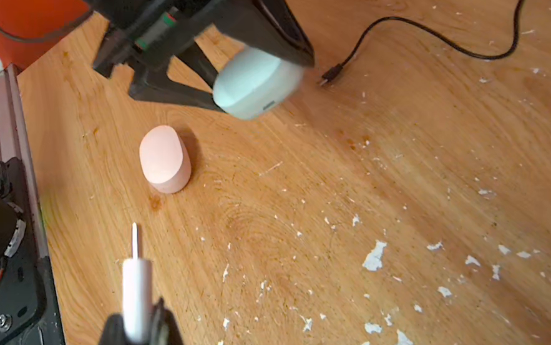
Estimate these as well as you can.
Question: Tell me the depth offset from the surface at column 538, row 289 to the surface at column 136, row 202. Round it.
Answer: ~9 cm

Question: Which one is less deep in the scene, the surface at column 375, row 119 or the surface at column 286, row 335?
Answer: the surface at column 286, row 335

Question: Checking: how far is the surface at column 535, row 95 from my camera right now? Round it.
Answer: ~34 cm

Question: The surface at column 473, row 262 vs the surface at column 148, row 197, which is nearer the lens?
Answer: the surface at column 473, row 262

